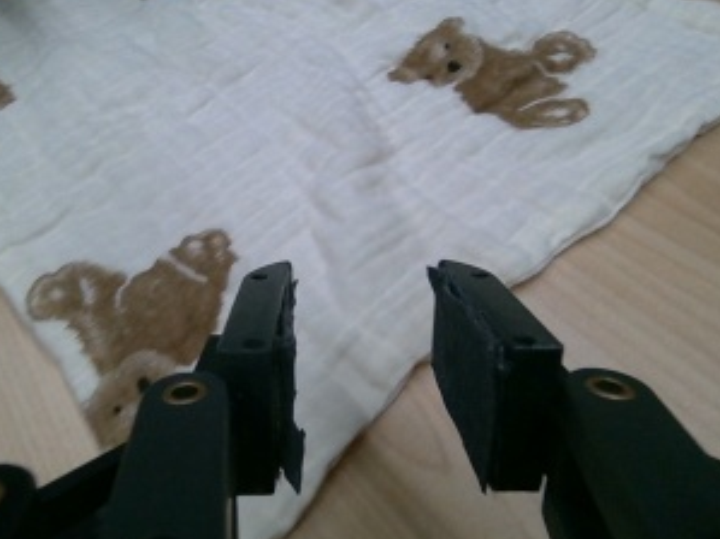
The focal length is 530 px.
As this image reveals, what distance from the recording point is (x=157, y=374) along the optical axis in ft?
0.481

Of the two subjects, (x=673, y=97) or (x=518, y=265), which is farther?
(x=673, y=97)

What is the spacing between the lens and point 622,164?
18.6cm

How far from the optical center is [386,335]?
6.01 inches

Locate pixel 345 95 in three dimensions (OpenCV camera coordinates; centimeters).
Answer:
(-0.6, -7.0, 20.8)

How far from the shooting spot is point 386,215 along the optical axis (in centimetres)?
17.6

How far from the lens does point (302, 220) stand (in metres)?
0.175

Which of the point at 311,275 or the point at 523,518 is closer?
the point at 523,518

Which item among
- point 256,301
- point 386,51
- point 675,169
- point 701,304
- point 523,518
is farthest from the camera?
point 386,51

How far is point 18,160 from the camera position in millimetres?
193

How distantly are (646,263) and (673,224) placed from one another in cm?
1.9

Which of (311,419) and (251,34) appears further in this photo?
(251,34)

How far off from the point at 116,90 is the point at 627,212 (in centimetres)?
20.1

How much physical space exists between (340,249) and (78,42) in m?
0.172

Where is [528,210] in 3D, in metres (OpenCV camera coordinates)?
(0.055, -0.019, 0.176)

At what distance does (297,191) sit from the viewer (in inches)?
7.17

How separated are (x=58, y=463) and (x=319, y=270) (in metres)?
0.090

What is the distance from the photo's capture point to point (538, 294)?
159 millimetres

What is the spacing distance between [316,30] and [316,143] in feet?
0.233

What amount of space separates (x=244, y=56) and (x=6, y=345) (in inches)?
5.84

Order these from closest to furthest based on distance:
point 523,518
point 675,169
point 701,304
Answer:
point 523,518 < point 701,304 < point 675,169

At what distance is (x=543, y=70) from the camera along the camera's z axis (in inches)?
8.37

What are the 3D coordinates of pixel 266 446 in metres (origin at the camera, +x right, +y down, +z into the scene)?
(-0.013, 0.024, 0.070)
